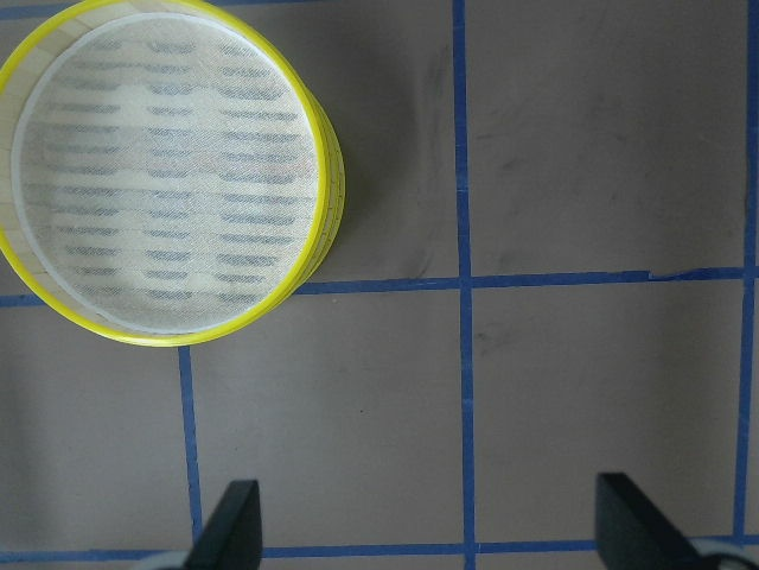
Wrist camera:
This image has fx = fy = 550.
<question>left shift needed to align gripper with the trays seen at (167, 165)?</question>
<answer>Yes</answer>
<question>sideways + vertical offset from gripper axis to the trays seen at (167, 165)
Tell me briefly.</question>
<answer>You'd move 0.157 meters left and 0.119 meters up.</answer>
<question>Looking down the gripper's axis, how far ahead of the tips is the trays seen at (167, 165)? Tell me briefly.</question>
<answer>About 0.221 meters along the axis.</answer>
